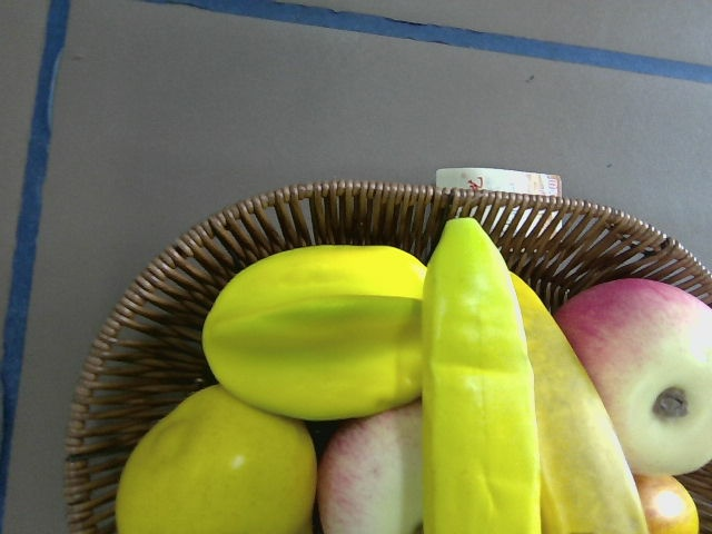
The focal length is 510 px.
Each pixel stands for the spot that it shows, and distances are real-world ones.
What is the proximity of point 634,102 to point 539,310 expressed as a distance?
0.17 m

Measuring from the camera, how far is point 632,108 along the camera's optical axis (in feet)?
0.95

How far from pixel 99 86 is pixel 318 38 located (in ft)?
0.37

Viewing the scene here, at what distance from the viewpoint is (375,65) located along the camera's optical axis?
10.65 inches

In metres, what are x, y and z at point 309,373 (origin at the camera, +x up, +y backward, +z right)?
(-0.039, -0.186, -0.017)

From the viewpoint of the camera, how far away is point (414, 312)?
18.8 cm

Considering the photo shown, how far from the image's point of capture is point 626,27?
0.29 metres

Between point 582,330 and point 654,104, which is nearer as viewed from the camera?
point 582,330

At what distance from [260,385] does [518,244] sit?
138mm

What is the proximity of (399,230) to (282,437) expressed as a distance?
4.11 inches

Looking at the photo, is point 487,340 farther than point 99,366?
No

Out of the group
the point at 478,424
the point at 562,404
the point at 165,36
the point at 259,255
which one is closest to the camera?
the point at 478,424

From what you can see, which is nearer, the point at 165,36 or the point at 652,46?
the point at 165,36

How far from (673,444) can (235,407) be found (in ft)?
0.55

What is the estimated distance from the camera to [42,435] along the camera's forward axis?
0.795 ft

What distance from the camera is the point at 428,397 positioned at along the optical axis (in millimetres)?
160

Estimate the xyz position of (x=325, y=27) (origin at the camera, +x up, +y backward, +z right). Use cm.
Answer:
(12.4, -26.8, -1.7)

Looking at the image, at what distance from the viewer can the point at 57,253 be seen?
0.25 meters

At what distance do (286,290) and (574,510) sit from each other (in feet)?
0.40

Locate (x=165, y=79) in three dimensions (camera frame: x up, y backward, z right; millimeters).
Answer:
(93, -256, -96)

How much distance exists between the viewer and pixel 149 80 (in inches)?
10.05

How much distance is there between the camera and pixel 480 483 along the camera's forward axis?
0.15m

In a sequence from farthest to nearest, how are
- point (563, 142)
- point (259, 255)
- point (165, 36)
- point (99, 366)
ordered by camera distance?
point (563, 142) > point (165, 36) > point (259, 255) > point (99, 366)
